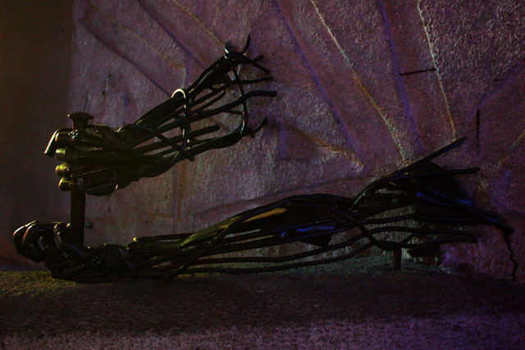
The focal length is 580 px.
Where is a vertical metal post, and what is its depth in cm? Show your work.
Position in the image: (75, 193)
Opposite edges: (77, 243), (79, 111)
Apparent size = sqrt((79 - 77)**2 + (243 - 111)**2) = 132 px
Physical size ~ 17.3 cm
Depth = focal length * physical size / apparent size = 580 * 17.3 / 132 = 76.0 cm
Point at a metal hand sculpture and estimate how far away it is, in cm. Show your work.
Position in the image: (260, 227)
Opposite edges: (22, 227), (506, 227)
Apparent size = 506 - 22 = 484 px
Physical size ~ 62.7 cm
Depth = focal length * physical size / apparent size = 580 * 62.7 / 484 = 75.1 cm
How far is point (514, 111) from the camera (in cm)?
73.5
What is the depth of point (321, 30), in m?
0.927
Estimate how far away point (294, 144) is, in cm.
98.9
